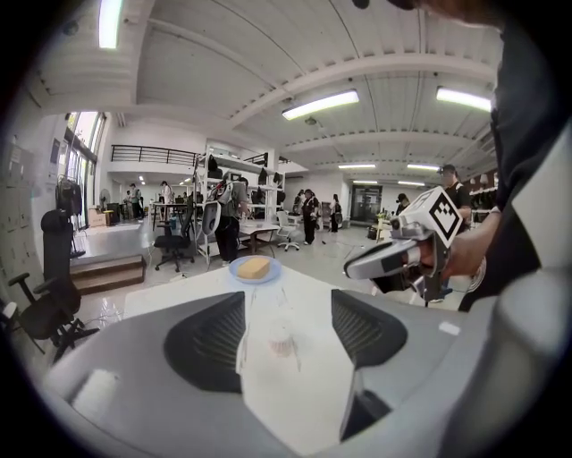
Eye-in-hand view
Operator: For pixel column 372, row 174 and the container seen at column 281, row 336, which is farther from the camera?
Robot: pixel column 372, row 174
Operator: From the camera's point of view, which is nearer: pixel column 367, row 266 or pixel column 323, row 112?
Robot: pixel column 367, row 266
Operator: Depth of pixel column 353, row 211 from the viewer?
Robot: about 6.05 m
